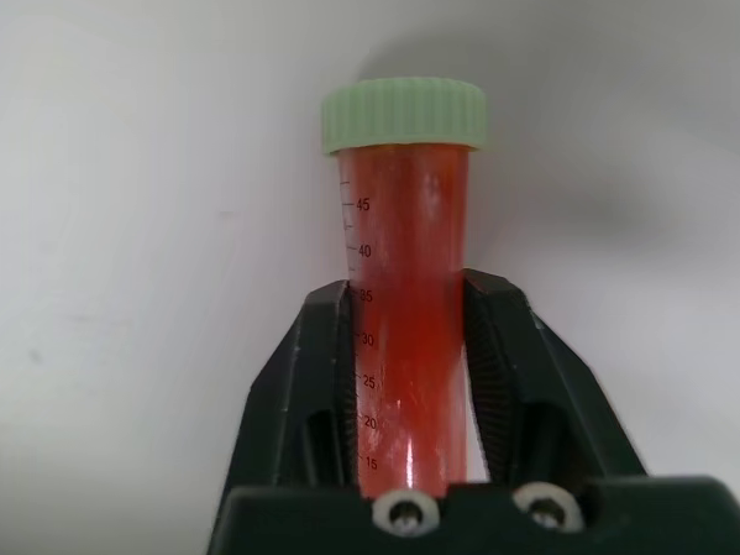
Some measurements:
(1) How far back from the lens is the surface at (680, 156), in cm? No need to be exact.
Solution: 10 cm
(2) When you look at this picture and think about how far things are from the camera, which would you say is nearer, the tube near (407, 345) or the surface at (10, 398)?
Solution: the tube near (407, 345)
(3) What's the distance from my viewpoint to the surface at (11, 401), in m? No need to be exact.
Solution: 0.14 m
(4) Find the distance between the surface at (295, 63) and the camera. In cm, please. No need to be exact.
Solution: 11 cm
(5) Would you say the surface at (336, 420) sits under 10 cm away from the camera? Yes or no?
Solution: yes
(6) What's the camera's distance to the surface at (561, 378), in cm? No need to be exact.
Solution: 7 cm
